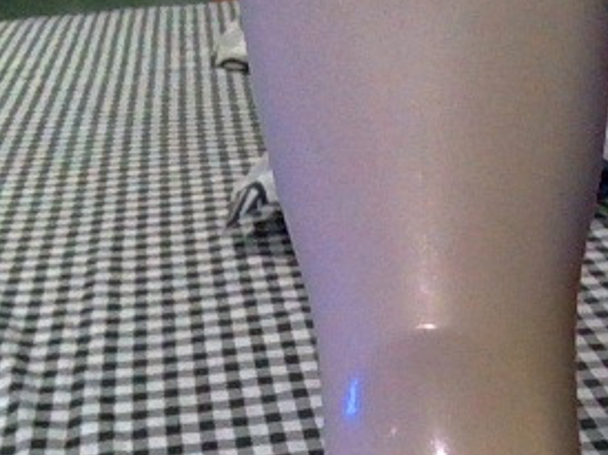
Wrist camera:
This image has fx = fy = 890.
Question: How far is the glossy pale pink brush handle @ <433, 256> from where the picture was taken? Answer in mm. A rough figure will do.
Answer: 80 mm

Question: What's the camera's distance to the spot at pixel <58, 52>? Answer in mm. A rough figure will do.
Answer: 1440 mm

Question: Compute the depth of the spot at pixel <302, 12> in camera coordinates. Answer in mm. A rough figure will do.
Answer: 94 mm

Question: Quick one: depth of the spot at pixel <56, 129>? Answer in mm. A rough figure will do.
Answer: 1124 mm

Question: Which would the camera see as farther away: the spot at pixel <61, 267> or the spot at pixel <322, 149>?
Answer: the spot at pixel <61, 267>

Question: Give the depth of the spot at pixel <205, 69> relative to the camera. Answer in mm. A rough figure will do.
Answer: 1309 mm

Question: The spot at pixel <331, 336> is how far from the camera? Answer in mm. A rough figure will do.
Answer: 84 mm

Question: What is the distance between the spot at pixel <302, 12> and the glossy pale pink brush handle @ <433, 256>, measured point to point? Answer in mm. A rough figure will do.
Answer: 30 mm

